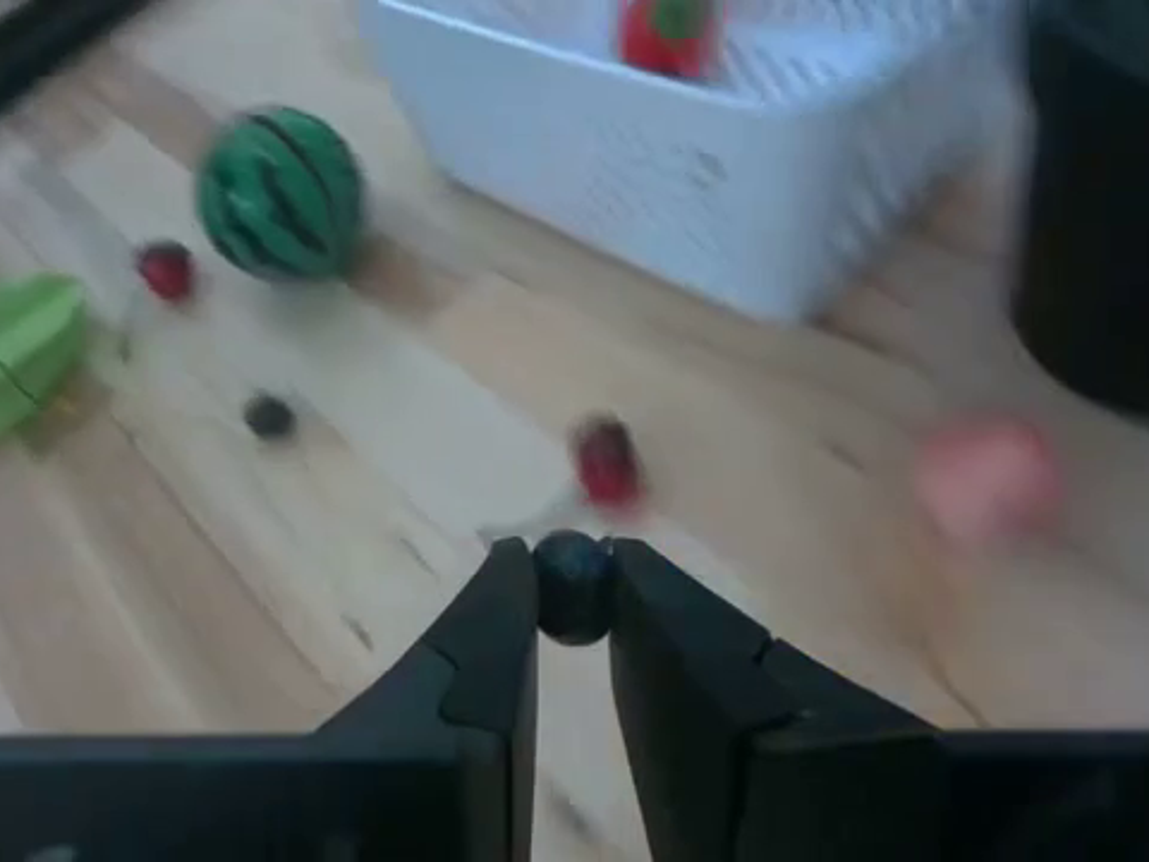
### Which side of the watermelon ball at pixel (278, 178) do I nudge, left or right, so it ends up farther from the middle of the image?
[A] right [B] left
[A]

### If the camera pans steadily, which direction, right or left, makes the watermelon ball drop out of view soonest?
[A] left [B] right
[B]

